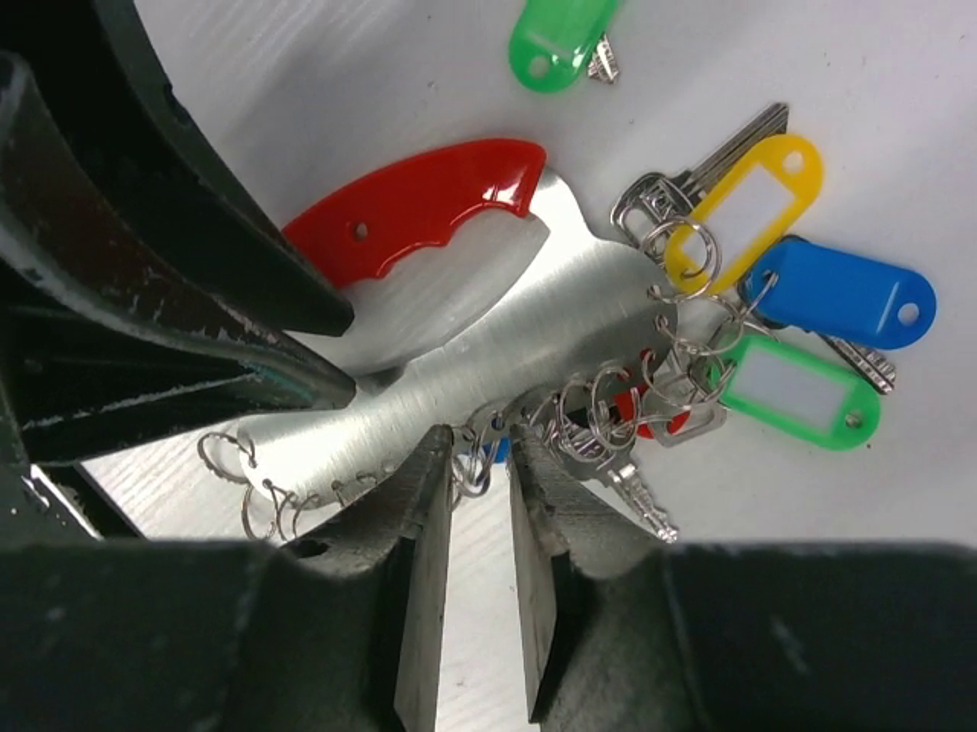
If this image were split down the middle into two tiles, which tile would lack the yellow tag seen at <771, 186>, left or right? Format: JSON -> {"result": "left"}
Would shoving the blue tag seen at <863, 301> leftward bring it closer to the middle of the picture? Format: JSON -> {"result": "yes"}
